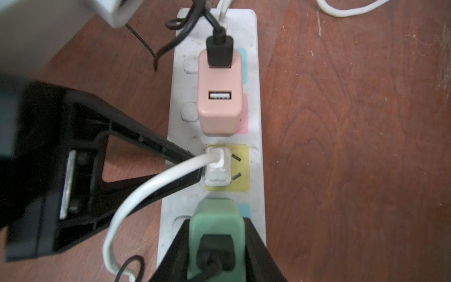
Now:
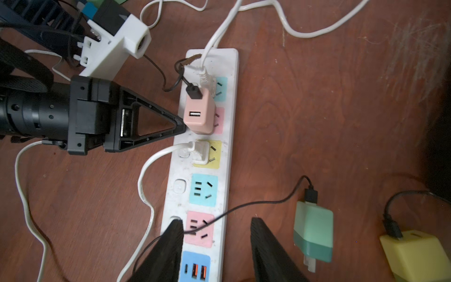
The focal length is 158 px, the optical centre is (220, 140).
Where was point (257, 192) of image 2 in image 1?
[300, 243]
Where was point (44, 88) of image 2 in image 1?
moved
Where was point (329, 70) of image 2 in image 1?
[378, 72]
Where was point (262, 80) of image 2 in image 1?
[296, 77]
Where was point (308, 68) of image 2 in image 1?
[353, 66]
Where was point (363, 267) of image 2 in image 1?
out of view
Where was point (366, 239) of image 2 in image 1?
out of view
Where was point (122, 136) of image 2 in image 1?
moved
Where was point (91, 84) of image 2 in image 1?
moved
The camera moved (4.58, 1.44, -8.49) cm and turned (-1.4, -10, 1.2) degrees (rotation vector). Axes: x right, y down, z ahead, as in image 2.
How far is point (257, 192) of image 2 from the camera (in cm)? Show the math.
In image 1: (300, 243)
Lens distortion: small, but non-square pixels can throw off triangulation
Depth ≈ 21.0 cm
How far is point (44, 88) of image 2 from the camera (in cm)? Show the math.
In image 1: it moved, so can't triangulate
Depth ≈ 14.6 cm
